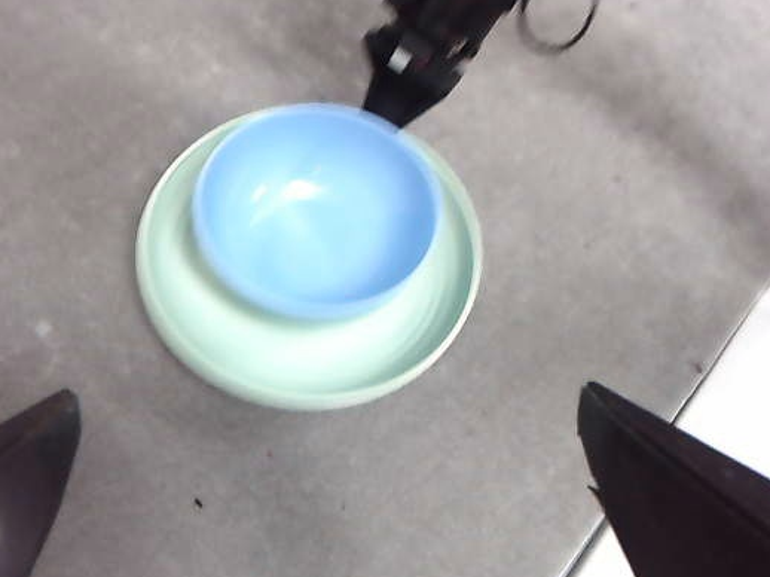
Operator: How far forward, along the gripper's axis, is the blue bowl located at [315, 201] from the tips of the jaws? Tell me briefly.
Robot: 339 mm forward.
Operator: Measure how far the green plate located at [263, 357] is from the gripper's fingertips. Tell me briefly.
Robot: I'd put it at 264 mm.
Operator: How far sideways must you move the gripper to be aligned with the blue bowl located at [315, 201]? Tell me briefly.
Robot: 12 mm left, approximately.
